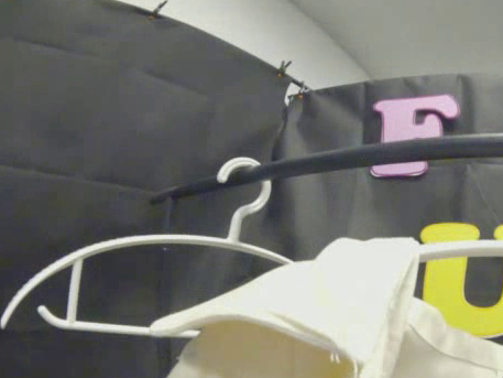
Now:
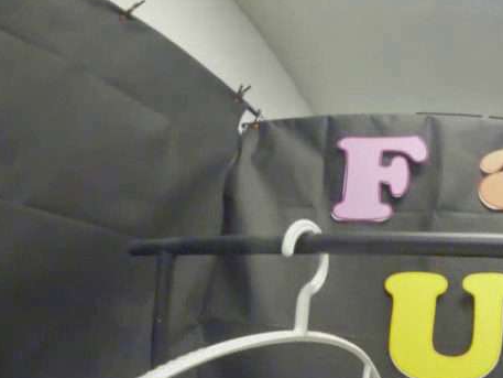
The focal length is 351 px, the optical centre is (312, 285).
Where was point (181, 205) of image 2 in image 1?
hidden
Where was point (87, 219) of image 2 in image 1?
[138, 188]
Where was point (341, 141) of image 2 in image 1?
[377, 104]
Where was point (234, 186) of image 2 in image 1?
[282, 152]
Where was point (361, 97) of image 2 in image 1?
[408, 67]
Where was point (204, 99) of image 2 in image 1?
[245, 78]
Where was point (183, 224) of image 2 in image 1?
[232, 189]
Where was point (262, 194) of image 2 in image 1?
hidden
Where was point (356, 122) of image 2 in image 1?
[390, 86]
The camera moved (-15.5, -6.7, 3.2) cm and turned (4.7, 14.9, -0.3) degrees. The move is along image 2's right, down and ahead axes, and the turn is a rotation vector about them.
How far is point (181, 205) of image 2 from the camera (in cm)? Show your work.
Match in image 1: hidden, so can't triangulate
Depth by eye ≈ 99.4 cm
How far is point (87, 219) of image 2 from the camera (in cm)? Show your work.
Match in image 1: (138, 188)
Lens distortion: too large to triangulate
Depth by eye ≈ 68.5 cm
